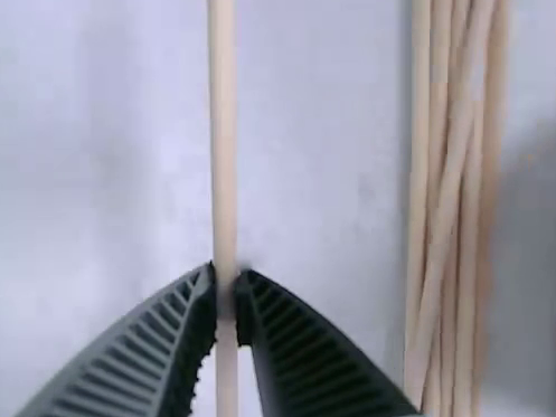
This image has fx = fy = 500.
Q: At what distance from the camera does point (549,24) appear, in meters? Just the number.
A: 0.164
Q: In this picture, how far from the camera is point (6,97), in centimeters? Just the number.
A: 16.8
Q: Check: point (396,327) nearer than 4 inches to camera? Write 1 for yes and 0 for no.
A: 0
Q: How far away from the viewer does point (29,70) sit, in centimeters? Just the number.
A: 16.6
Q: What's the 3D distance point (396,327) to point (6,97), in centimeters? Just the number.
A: 15.8
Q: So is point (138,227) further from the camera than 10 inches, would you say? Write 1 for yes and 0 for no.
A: 0
